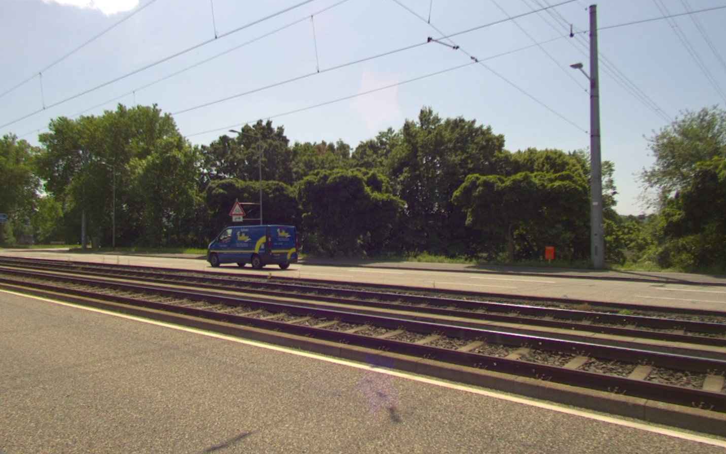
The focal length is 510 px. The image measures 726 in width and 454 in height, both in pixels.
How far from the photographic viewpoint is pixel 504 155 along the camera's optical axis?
143 ft

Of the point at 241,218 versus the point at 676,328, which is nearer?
the point at 676,328

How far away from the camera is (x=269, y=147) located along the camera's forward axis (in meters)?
45.6

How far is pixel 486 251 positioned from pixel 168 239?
109 feet

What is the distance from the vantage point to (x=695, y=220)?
21691 millimetres

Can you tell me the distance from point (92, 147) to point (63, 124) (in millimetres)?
8084

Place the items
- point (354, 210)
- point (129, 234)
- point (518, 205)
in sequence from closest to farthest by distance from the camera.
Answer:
point (518, 205), point (354, 210), point (129, 234)

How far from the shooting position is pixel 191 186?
154 feet

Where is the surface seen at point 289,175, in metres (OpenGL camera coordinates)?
(-6.97, 4.72, -47.49)

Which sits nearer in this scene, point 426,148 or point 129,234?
point 426,148

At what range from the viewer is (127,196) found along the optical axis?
52491 mm

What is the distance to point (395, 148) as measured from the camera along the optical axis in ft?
167

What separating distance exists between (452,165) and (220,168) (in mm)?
22797

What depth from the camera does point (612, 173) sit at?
47.2 meters

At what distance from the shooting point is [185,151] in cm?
4912

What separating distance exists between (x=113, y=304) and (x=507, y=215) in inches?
747

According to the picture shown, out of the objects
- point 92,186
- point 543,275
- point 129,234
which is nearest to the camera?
point 543,275

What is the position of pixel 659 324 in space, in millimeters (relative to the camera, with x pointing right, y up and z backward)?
(4896, -1574, -8959)

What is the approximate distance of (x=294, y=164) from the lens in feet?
167

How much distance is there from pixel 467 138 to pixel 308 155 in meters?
15.2

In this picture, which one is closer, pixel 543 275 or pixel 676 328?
pixel 676 328

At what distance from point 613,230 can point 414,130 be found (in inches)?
705

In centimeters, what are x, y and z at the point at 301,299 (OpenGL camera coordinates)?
(-146, -163, -1179)
